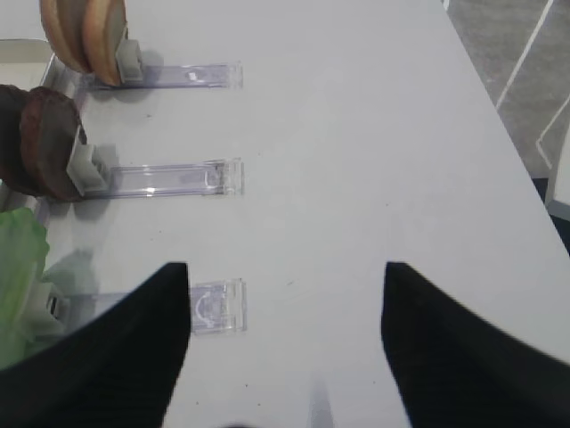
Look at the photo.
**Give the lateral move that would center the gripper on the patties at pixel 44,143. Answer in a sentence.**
Laterally, the patties at pixel 44,143 lies away from the gripper tips by 176 mm to the left.

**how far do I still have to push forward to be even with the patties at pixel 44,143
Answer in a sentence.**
To be level with the patties at pixel 44,143, the gripper must still advance 210 mm.

